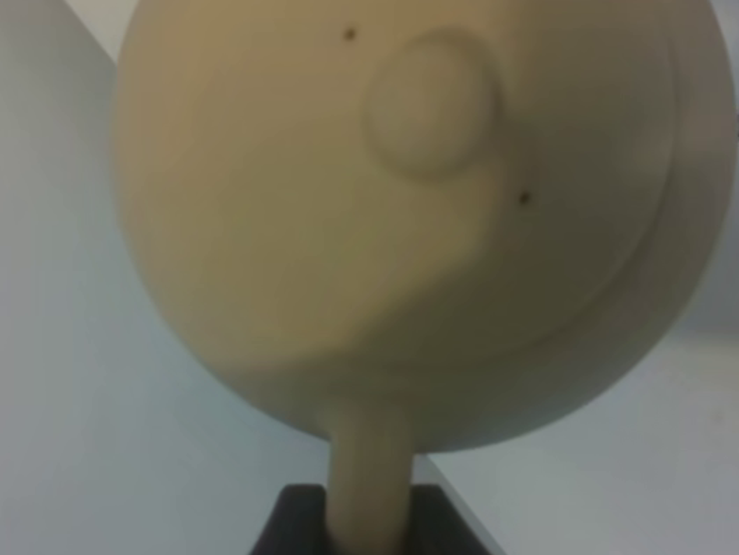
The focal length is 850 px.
| closer to camera (the spot at pixel (711, 495) vs the spot at pixel (4, 141)) | The spot at pixel (711, 495). |
| z offset the spot at pixel (701, 480) from the spot at pixel (471, 13) | 18.1 cm. |
| camera range to the spot at pixel (689, 510) | 27.0 cm. |
| est. distance the spot at pixel (701, 480) to the spot at pixel (629, 446) | 2.3 cm. |
| estimated 3D distance, the spot at pixel (689, 510) to the spot at pixel (711, 495) | 1.2 cm. |
| the spot at pixel (629, 446) camera depth | 27.3 cm. |
| est. distance the spot at pixel (327, 158) to the spot at pixel (471, 13) | 1.9 cm. |
